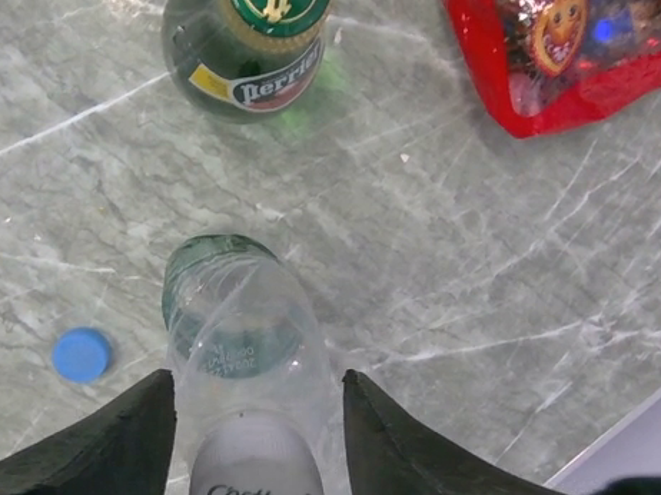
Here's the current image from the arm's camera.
<question>Is the red packet near (562, 49) left or right of the gripper, and by how much, in centimeters?</question>
<answer>right 14.2</answer>
<question>What's the distance from my viewpoint to the red packet near (562, 49), in centimeters?</question>
<answer>27.0</answer>
<question>With respect to the gripper, is the plain blue round plastic cap near (83, 354) located on the left or on the right?</question>
<answer>left</answer>
